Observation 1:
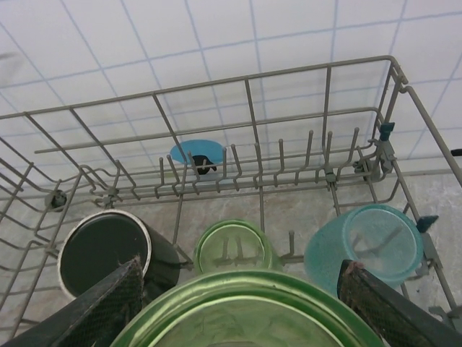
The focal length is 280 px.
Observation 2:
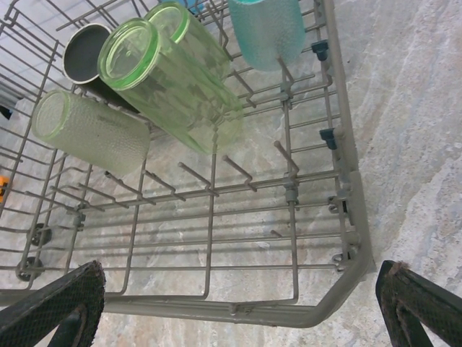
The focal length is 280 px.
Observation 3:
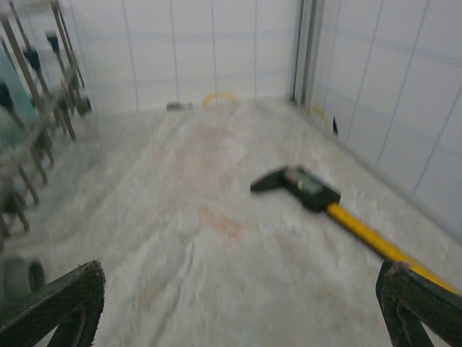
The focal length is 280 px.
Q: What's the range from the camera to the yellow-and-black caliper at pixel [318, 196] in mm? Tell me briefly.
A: I'd estimate 258 millimetres.
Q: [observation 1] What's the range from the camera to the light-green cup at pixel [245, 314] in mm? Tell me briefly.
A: The light-green cup at pixel [245, 314] sits about 94 millimetres away.
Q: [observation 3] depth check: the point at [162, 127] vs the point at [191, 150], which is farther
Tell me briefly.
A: I'd go with the point at [162, 127].
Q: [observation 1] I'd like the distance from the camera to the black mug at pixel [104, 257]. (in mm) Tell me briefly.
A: Roughly 233 millimetres.
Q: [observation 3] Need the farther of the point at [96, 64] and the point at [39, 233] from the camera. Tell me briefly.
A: That's the point at [96, 64].
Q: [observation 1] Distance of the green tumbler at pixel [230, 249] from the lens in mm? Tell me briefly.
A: It's 229 millimetres away.
